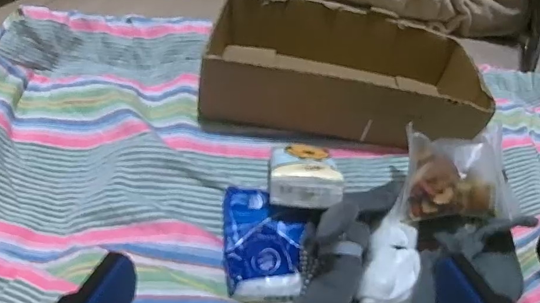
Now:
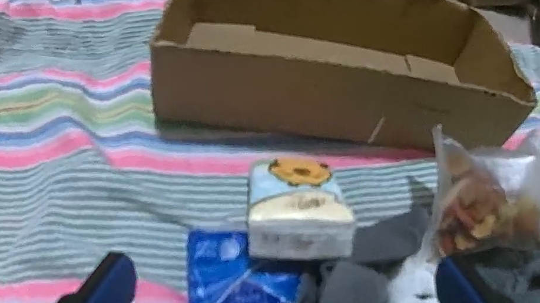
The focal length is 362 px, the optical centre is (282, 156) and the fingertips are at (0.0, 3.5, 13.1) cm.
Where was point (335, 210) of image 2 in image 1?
[330, 173]
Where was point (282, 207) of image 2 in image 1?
[294, 169]
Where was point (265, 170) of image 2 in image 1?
[282, 151]
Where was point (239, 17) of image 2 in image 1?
[263, 43]
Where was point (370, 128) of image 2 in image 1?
[361, 128]
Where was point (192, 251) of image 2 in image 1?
[228, 200]
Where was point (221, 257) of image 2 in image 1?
[249, 206]
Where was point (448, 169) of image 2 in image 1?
[416, 155]
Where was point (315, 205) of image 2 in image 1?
[317, 169]
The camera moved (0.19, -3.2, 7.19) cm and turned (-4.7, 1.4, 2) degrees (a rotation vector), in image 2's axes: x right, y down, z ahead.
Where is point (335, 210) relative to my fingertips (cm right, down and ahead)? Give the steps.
Same point in image 1: (330, 173)
Lens distortion: small
Corrected for the turn = (330, 173) rotated by (4.7, -1.4, -2) degrees = (321, 142)
Shift in y = 142 - 210 = -68 px
Pixels from centre = 142 - 156 = -14 px
Depth = (focal length · move down - pixels from centre · move ahead) / shift = (362 · (-3.2) - (-14) · 7.19) / (-68) = (-1158.4 - (-100.66)) / (-68) = -1057.74 / (-68) = 15.6 cm
Right of the camera = (x - centre x) · depth / focal length = (335 - 282) · 15.6 / 362 = 2.3 cm
Down from the camera = (y - centre y) · depth / focal length = (210 - 156) · 15.6 / 362 = 2.3 cm
From the fingertips = (right, down, depth) - fingertips = (2.3, 2.3, 15.6) - (0.0, 3.5, 13.1) = (2.3, -1.2, 2.5) cm
If I closed now, would that point be between the fingertips? no
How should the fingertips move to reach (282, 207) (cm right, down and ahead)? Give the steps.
Same point in image 1: (294, 169)
Lens distortion: small
Corrected for the turn = (294, 169) rotated by (4.7, -1.4, -2) degrees = (285, 139)
Shift in y = 139 - 207 = -68 px
Pixels from centre = 139 - 156 = -17 px
Depth = (focal length · move down - pixels from centre · move ahead) / shift = (362 · (-3.2) - (-17) · 7.19) / (-68) = (-1158.4 - (-122.23)) / (-68) = -1036.17 / (-68) = 15.2 cm
Right of the camera = (x - centre x) · depth / focal length = (282 - 282) · 15.2 / 362 = 0.0 cm
Down from the camera = (y - centre y) · depth / focal length = (207 - 156) · 15.2 / 362 = 2.1 cm
From the fingertips = (right, down, depth) - fingertips = (0.0, 2.1, 15.2) - (0.0, 3.5, 13.1) = (0.0, -1.4, 2.1) cm
If I closed now, would that point be between the fingertips? no
